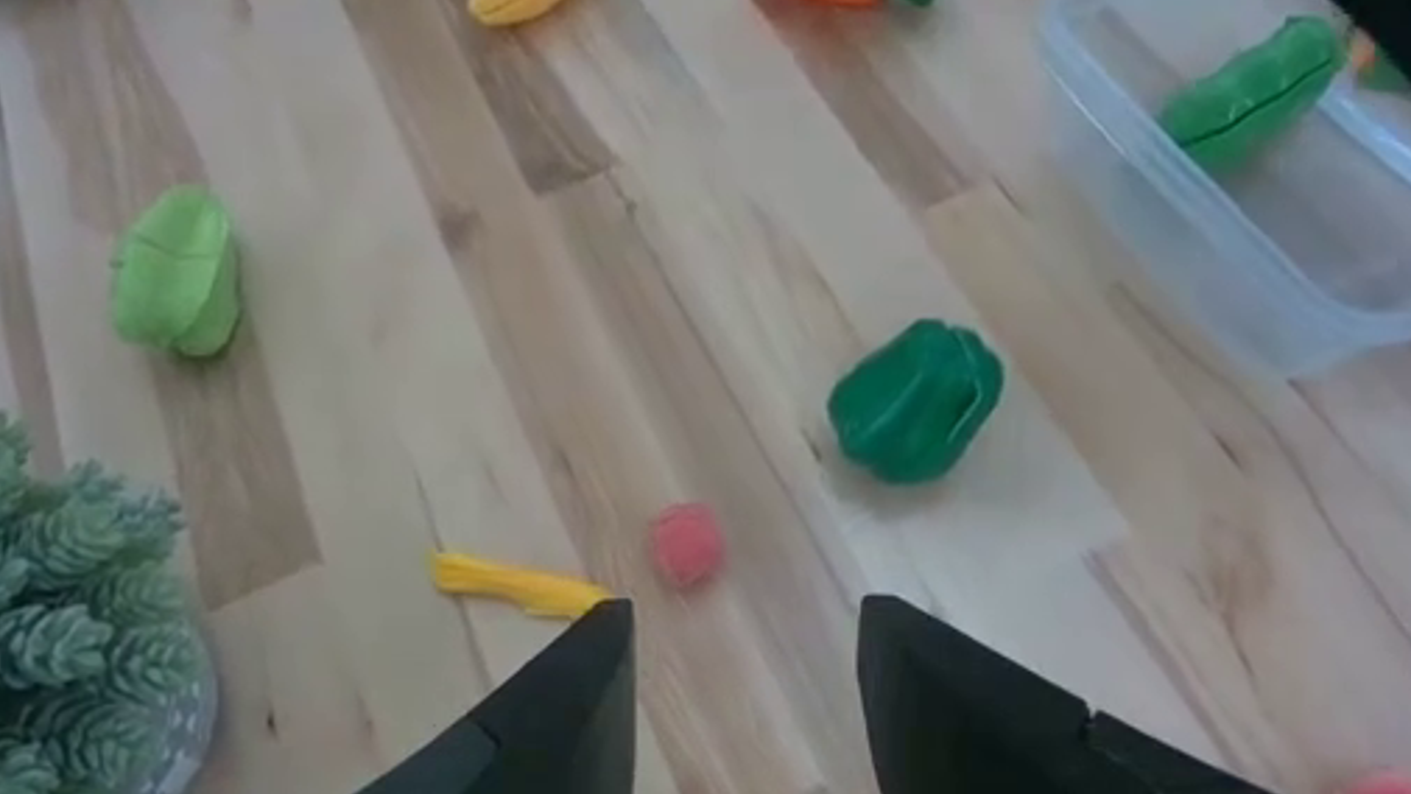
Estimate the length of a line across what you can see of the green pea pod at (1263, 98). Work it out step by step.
True span ≈ 3.2 cm
Endpoints: (1237, 58), (1283, 127)
Span in the image = √((1283 - 1237)² + (127 - 58)²) = 83 px
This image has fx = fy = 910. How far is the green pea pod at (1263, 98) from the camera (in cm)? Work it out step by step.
Depth = focal length · true span / span in the image = 910 · 3.2 / 83 = 35.1 cm
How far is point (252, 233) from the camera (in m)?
0.403
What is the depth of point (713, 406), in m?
0.343
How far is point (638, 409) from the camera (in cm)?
34.6
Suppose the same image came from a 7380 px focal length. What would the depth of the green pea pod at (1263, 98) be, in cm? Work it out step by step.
Depth = focal length · true span / span in the image = 7380 · 3.2 / 83 = 284.5 cm
